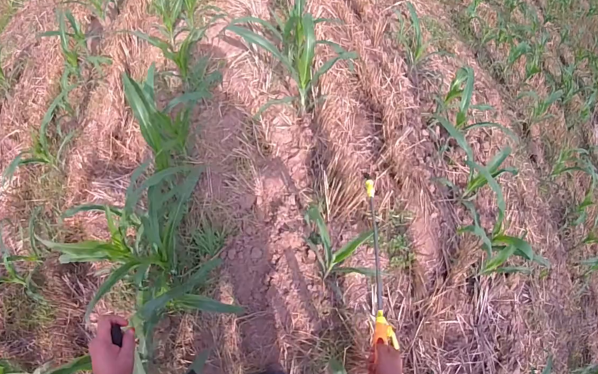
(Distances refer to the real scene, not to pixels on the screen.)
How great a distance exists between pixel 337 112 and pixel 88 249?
1269 millimetres

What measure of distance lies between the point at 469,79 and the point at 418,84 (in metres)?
0.405

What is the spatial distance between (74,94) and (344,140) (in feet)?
5.219

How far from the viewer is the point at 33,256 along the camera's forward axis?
110.1cm

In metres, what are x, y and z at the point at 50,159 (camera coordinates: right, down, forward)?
(-1.218, -0.167, 1.289)

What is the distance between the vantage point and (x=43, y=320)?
1043 millimetres

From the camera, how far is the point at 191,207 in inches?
54.54

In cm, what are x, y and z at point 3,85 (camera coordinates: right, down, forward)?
(-194.6, -76.6, 147.0)

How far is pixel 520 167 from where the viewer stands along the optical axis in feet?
5.481

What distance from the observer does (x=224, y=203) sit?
55.45 inches

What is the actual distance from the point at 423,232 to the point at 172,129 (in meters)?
1.174

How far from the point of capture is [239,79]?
1641 mm

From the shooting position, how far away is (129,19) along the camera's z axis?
1.725 meters

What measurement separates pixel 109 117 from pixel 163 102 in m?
0.336

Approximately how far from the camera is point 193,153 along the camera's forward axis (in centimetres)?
149.6

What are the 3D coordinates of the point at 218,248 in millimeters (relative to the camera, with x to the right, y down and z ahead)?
(-326, 253, 1298)

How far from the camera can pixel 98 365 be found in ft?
1.128
